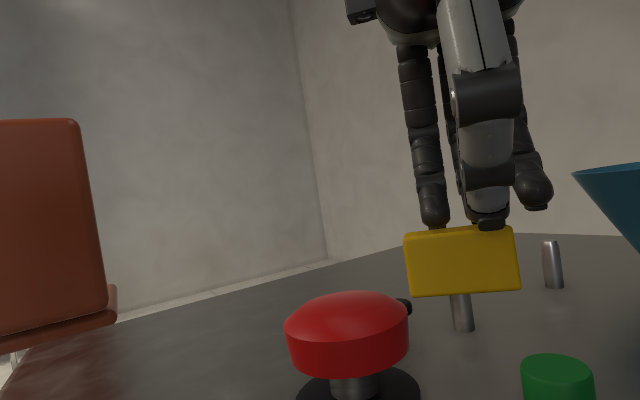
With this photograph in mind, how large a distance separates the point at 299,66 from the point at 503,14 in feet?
16.608

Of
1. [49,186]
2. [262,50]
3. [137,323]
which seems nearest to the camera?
[137,323]

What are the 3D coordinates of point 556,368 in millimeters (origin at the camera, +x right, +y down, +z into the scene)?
(135, 96, 211)

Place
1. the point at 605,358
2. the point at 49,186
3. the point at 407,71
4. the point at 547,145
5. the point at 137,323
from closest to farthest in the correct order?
the point at 407,71 → the point at 605,358 → the point at 137,323 → the point at 49,186 → the point at 547,145

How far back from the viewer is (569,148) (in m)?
2.219

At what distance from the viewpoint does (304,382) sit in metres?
0.308

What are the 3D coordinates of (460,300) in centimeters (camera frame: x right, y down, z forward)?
(13.5, 9.6, 35.4)

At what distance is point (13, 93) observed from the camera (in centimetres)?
347.2

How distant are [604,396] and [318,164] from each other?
4.689 meters

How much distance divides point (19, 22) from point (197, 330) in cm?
447.2

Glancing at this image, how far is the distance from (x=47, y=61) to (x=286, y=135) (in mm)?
2579

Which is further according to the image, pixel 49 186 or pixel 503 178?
pixel 49 186

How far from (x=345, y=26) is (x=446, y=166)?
6.463 ft

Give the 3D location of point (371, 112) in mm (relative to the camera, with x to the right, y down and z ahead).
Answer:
(526, -894, 3778)

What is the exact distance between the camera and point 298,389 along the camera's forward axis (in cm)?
29.9

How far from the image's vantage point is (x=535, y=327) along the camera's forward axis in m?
0.344

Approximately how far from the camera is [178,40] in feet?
13.825

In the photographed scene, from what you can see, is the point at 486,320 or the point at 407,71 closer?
the point at 407,71

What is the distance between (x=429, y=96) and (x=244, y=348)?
1.052ft

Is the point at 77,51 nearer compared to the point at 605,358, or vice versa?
the point at 605,358

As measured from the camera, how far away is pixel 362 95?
3.864 metres

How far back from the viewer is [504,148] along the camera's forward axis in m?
0.145

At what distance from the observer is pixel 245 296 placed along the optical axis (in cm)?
61.4
